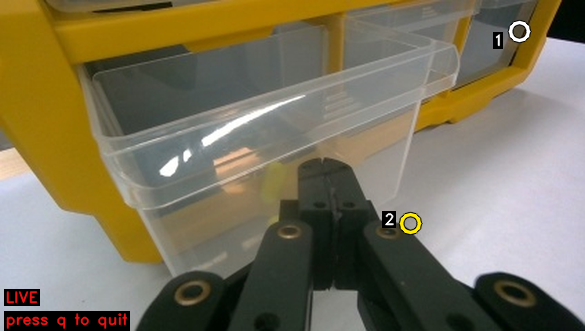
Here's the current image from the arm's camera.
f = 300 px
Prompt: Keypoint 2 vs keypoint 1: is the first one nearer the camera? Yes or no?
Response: yes

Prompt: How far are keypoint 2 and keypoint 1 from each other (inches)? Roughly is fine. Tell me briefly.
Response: distance from keypoint 2 to keypoint 1 is roughly 9 inches

